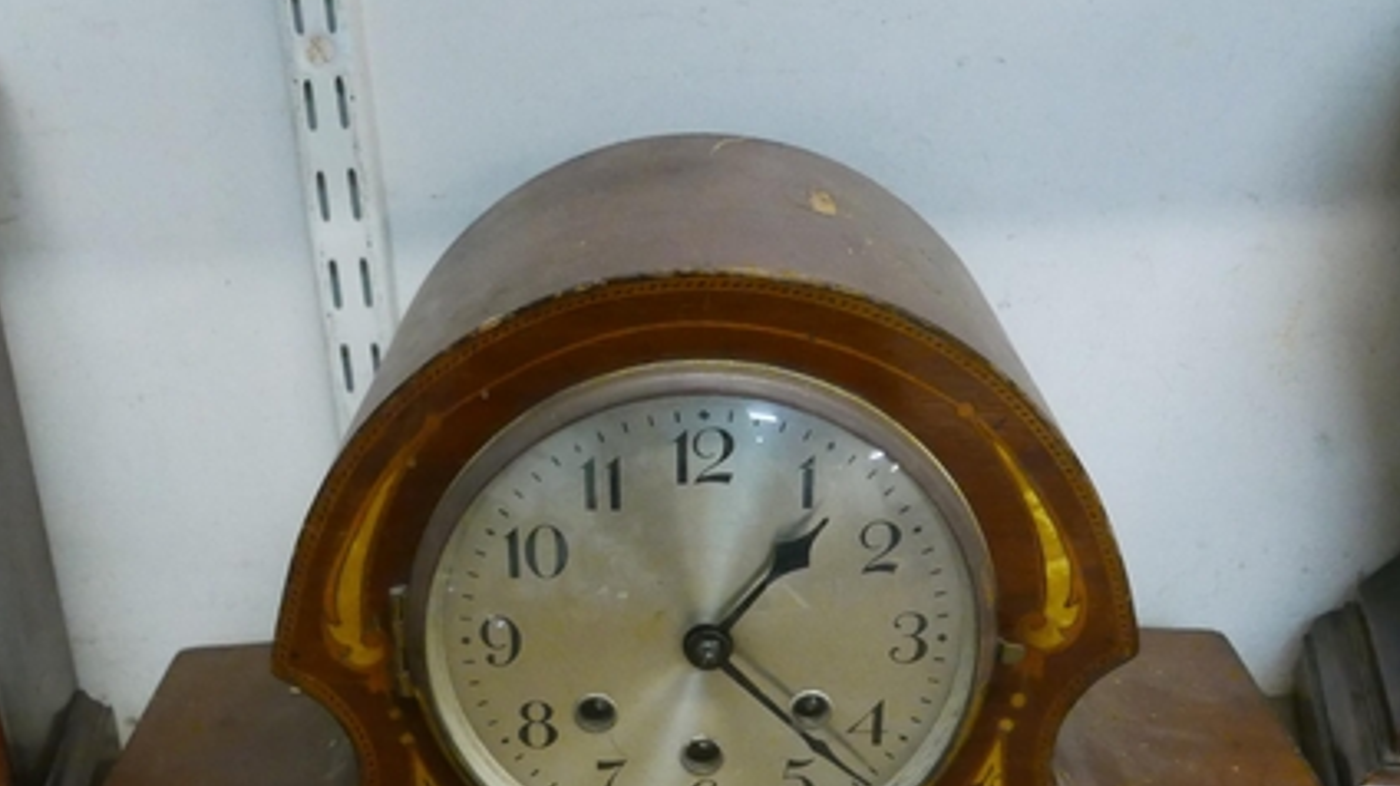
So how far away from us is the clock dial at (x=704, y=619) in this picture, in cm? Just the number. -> 69.7
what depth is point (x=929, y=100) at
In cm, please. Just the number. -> 80.3
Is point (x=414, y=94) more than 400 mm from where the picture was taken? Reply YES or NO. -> YES
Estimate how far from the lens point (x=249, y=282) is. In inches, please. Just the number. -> 32.6
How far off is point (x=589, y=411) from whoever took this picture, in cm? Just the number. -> 67.0
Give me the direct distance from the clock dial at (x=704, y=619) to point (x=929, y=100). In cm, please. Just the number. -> 21.6
